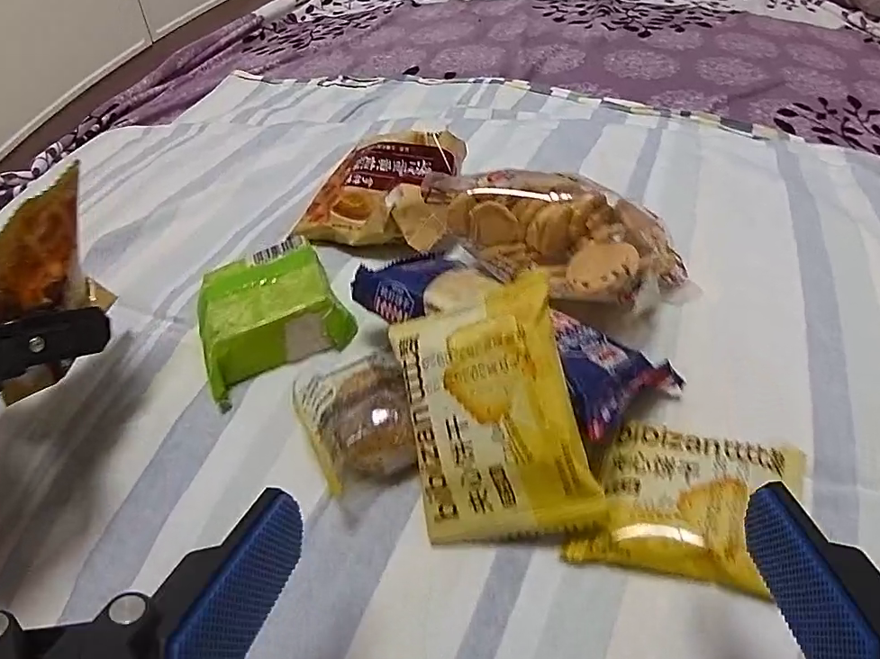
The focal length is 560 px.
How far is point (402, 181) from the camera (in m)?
0.271
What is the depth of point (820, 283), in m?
0.241
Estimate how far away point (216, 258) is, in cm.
28.7
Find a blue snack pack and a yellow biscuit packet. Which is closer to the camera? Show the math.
Blue snack pack: pixel (607, 374), depth ~ 17.8 cm
Yellow biscuit packet: pixel (497, 438), depth ~ 15.6 cm
Compare the depths: 15.6 < 17.8
Closer to the camera: yellow biscuit packet
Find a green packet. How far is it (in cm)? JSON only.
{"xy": [272, 309], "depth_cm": 21.2}
